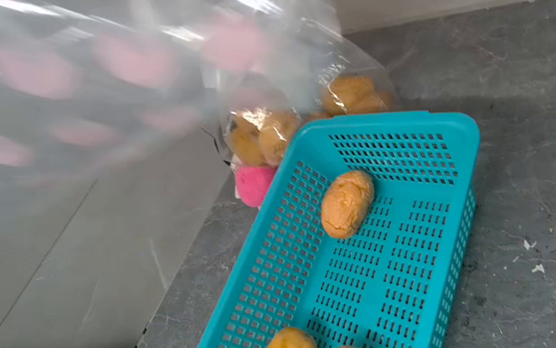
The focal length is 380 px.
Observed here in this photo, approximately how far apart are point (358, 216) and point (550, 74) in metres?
0.286

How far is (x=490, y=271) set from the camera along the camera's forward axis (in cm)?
35.5

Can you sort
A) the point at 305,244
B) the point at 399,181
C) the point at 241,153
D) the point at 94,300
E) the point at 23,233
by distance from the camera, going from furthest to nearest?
the point at 94,300 > the point at 23,233 > the point at 241,153 > the point at 305,244 > the point at 399,181

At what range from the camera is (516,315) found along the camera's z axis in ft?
1.058

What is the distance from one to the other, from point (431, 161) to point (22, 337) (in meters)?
0.701

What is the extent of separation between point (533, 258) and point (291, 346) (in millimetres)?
269

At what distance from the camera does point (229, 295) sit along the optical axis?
46.3 centimetres

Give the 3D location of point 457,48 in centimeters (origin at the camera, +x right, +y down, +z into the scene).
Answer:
(26.7, -17.6, 52.4)

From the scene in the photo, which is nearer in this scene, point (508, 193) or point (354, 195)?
point (508, 193)

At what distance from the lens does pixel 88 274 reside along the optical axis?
2.532 feet

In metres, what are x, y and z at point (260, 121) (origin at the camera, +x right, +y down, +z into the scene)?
(-0.020, -0.068, 0.544)

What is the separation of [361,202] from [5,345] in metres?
0.612

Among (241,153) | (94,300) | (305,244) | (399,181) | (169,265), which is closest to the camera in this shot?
(399,181)

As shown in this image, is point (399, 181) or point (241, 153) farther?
point (241, 153)

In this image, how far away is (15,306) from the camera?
0.719m

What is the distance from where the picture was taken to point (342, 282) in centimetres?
48.3

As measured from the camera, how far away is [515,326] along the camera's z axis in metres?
0.319

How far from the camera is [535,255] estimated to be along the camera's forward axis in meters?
0.330

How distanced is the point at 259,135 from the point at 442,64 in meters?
0.290

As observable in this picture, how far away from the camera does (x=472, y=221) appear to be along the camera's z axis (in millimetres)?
387

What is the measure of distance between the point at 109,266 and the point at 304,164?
0.459 m

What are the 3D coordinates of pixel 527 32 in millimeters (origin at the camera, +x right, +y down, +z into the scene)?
(332, -177, 447)

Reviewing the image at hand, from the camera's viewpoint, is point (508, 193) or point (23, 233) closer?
point (508, 193)
